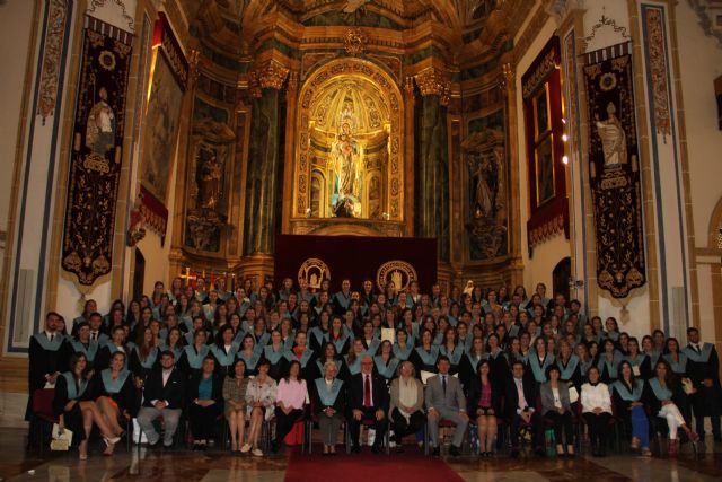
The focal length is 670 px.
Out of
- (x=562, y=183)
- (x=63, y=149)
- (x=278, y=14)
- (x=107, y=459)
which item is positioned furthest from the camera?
(x=278, y=14)

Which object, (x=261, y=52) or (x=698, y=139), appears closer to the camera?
(x=698, y=139)

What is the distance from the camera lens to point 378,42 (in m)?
19.4

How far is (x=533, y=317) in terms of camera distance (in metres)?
10.5

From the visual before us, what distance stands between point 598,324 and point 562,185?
14.2 ft

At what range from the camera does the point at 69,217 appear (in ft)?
34.3

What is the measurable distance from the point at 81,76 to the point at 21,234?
2.73m

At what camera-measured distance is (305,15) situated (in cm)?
1947

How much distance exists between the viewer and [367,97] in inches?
787

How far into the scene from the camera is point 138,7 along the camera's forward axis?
38.4 ft

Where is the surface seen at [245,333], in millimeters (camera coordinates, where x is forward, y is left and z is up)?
(9422, 1623, -1298)

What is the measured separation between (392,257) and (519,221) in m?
3.69

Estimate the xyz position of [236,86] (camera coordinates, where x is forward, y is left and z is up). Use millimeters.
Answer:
(18656, 3464, 4295)

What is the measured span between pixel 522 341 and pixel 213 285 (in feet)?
22.1

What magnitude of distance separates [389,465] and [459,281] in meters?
10.9

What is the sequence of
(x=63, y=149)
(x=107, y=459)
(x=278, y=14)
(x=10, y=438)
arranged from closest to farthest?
(x=107, y=459) < (x=10, y=438) < (x=63, y=149) < (x=278, y=14)

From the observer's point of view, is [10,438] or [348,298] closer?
[10,438]

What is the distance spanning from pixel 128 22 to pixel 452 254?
9.98 m

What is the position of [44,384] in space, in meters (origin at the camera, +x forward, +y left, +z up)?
(8.53, 4.02, -1.82)

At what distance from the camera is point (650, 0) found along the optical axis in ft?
39.1

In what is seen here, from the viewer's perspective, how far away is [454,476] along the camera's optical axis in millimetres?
6570

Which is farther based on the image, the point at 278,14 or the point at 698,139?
the point at 278,14

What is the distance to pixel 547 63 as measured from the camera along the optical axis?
14367 mm
